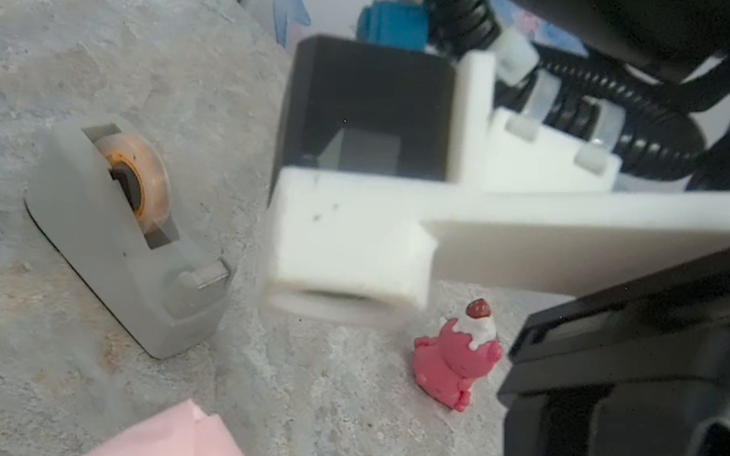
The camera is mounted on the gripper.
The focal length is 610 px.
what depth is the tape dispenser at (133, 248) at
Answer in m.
0.281 meters
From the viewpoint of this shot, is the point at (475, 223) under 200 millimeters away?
yep
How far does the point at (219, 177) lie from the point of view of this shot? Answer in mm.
425 millimeters
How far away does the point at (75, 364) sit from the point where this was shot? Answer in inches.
10.1 inches
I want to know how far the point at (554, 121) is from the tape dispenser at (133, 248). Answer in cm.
21.0 centimeters
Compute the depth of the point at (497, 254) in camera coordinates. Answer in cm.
11.3 centimeters
